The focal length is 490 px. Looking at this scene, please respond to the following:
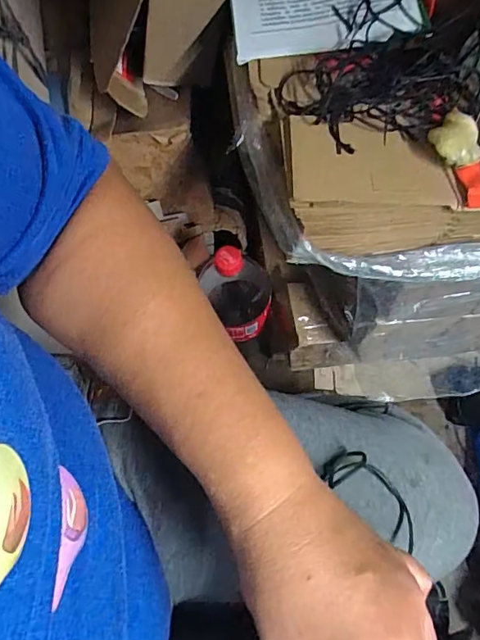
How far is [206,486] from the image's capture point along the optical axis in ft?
0.76

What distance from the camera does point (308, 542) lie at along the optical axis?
0.22 metres

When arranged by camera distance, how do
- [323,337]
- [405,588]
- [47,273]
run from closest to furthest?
[405,588]
[47,273]
[323,337]

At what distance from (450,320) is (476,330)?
0.05 m

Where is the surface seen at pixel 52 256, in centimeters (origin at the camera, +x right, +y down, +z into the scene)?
(-9.3, -3.2, 24.4)

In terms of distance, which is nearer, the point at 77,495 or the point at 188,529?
the point at 77,495

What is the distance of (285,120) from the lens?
1.351 feet

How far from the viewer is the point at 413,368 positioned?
78.0 centimetres

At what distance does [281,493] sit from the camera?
224mm

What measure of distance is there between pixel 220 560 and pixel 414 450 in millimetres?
143

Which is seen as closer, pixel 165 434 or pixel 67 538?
pixel 67 538

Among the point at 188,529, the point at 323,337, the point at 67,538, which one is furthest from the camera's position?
the point at 323,337

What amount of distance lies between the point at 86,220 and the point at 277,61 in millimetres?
265

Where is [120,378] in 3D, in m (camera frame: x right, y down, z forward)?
(-0.059, 0.029, 0.244)

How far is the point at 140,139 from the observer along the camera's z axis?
50.8 centimetres

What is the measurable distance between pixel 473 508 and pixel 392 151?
0.27 m

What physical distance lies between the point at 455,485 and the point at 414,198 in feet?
0.68

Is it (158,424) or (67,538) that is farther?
(158,424)

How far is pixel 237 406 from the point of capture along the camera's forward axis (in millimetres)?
236

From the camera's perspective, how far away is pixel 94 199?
251 mm

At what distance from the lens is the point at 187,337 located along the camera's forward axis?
9.58 inches

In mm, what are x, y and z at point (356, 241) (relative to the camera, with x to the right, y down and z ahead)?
(93, -63, 396)

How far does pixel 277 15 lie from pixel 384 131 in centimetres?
14.3
